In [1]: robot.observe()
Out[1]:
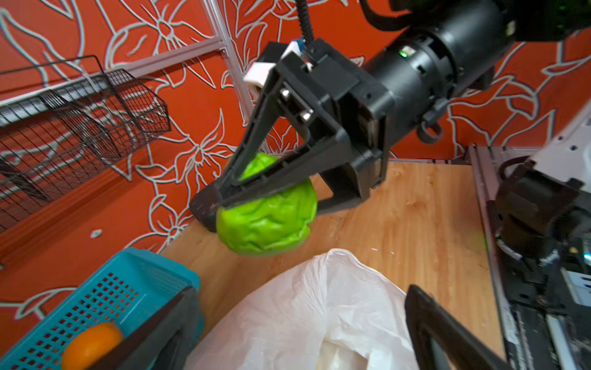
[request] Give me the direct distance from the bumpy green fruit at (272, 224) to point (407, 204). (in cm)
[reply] approx. 44.4 centimeters
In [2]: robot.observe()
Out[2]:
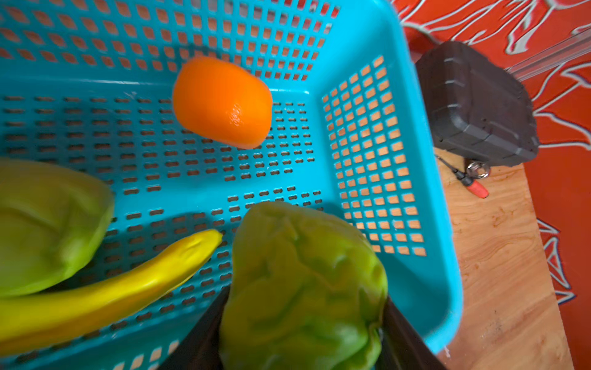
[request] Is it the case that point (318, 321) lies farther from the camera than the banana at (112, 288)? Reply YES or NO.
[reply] NO
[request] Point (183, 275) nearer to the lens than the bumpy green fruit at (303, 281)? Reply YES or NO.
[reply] NO
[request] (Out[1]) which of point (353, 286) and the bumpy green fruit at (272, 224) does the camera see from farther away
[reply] point (353, 286)
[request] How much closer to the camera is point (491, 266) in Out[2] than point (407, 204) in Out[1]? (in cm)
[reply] 12.1 centimeters
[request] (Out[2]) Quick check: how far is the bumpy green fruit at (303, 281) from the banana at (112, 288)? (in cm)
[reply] approx. 13.6 centimeters
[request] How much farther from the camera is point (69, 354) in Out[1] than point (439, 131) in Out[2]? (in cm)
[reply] 4.4 centimeters
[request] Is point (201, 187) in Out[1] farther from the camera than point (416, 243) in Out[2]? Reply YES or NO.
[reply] YES
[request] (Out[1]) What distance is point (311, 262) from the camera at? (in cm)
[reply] approx. 30.2 centimeters
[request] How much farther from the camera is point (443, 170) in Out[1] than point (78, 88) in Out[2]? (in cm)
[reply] 37.6 centimeters
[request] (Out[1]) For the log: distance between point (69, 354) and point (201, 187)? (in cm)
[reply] approx. 43.2 centimeters
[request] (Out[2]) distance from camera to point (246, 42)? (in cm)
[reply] approx. 17.4 centimeters
